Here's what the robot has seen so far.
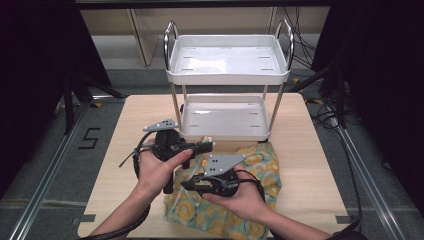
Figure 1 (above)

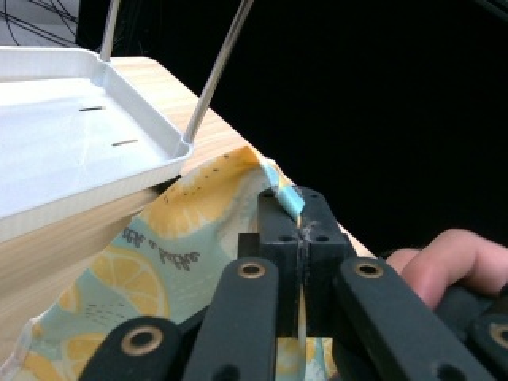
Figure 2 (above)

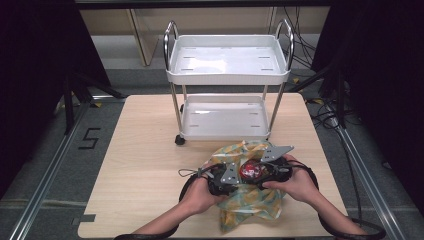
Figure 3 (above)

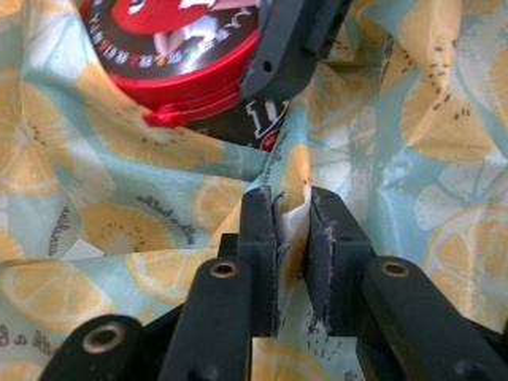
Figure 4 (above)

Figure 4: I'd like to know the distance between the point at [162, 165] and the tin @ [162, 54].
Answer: 3.9 cm
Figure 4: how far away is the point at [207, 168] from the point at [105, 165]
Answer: 3.1 cm
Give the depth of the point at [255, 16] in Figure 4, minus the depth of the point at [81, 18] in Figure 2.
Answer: -127.1 cm
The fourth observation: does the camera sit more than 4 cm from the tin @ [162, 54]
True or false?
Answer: True
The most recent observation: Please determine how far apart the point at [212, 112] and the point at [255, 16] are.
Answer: 2.4 cm
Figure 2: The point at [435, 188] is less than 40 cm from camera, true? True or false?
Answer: False
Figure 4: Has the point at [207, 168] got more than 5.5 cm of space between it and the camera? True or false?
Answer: True
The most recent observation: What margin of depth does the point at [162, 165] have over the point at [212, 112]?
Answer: 2.5 cm
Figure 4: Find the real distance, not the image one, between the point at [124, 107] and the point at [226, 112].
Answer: 2.6 cm
